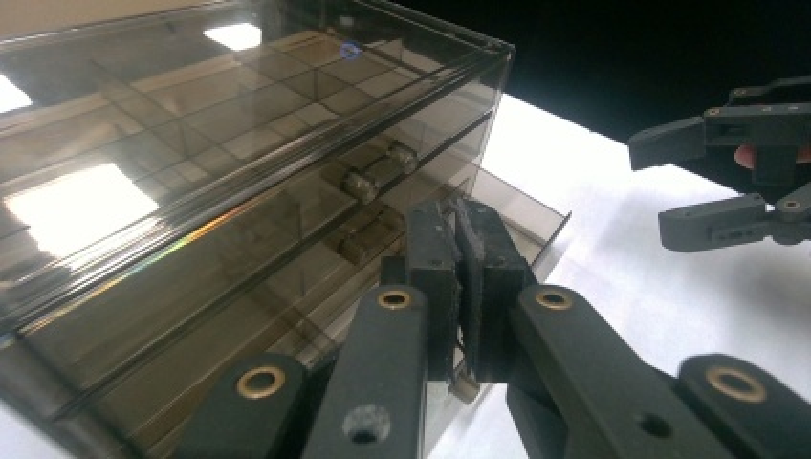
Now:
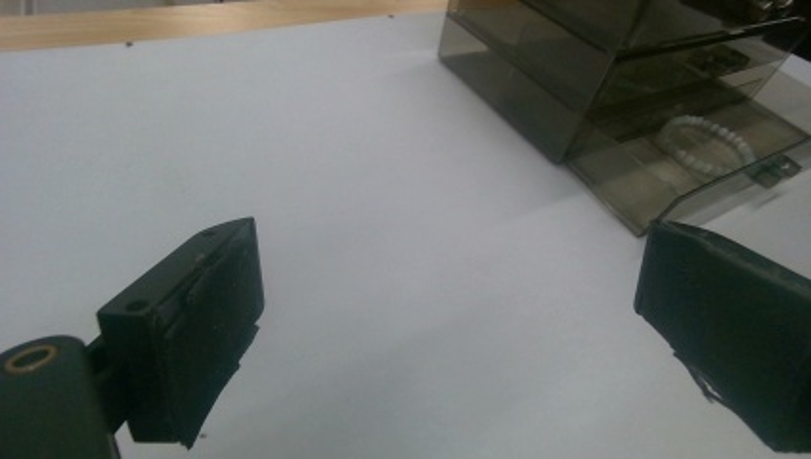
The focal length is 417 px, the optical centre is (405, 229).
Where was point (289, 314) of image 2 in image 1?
out of view
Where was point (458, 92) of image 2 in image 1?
out of view
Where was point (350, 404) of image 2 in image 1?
out of view
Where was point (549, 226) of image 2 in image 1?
out of view
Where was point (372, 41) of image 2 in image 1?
out of view
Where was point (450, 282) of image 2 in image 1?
out of view
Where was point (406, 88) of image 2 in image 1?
out of view
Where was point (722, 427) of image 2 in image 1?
out of view
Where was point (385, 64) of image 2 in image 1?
out of view
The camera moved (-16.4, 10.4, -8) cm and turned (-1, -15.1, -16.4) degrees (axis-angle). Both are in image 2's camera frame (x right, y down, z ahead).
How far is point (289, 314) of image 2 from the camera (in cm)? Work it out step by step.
Match in image 1: out of view, so can't triangulate
Depth by eye ≈ 16.1 cm
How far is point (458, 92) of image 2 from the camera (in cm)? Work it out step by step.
Match in image 1: out of view, so can't triangulate
Depth by eye ≈ 29.0 cm
